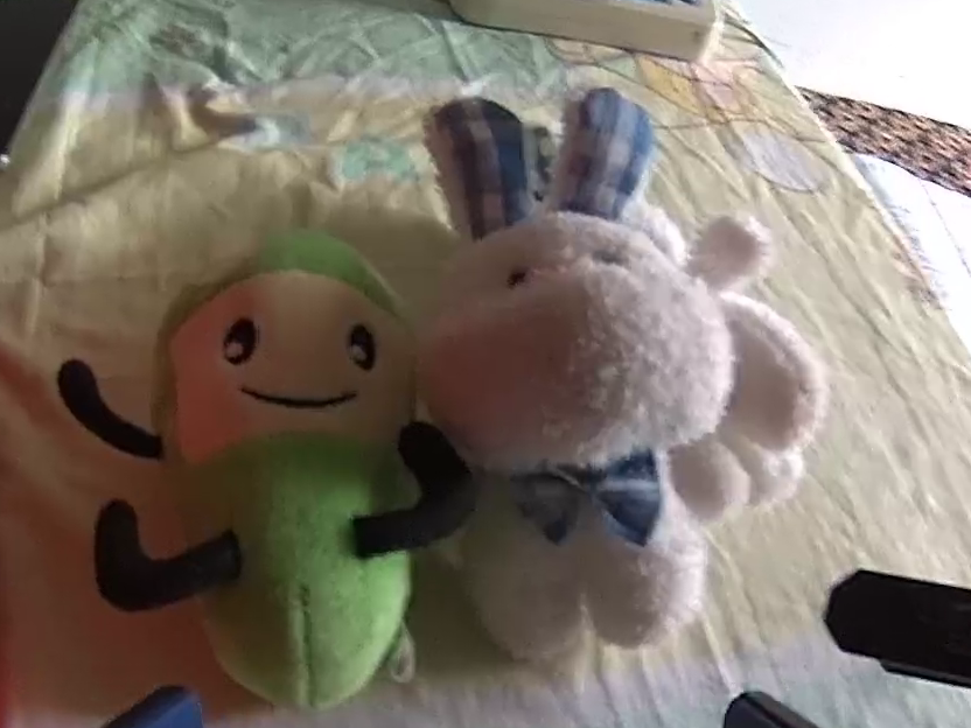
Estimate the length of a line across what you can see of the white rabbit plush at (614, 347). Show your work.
Physical size ≈ 14.7 cm
Endpoints: (564, 131), (679, 627)
Apparent size = √((679 - 564)² + (627 - 131)²) = 509 px
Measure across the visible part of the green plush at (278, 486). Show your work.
Physical size ≈ 9.1 cm
Endpoints: (101, 593), (414, 405)
Apparent size = √((414 - 101)² + (593 - 405)²) = 365 px
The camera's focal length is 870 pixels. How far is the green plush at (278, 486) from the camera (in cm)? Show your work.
Distance = focal length × physical size / apparent size = 870 × 9.1 / 365 = 21.7 cm
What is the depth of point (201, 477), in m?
0.203
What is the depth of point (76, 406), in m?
0.209
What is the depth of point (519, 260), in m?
0.218
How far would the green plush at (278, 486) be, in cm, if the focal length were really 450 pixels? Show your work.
Distance = focal length × physical size / apparent size = 450 × 9.1 / 365 = 11.2 cm
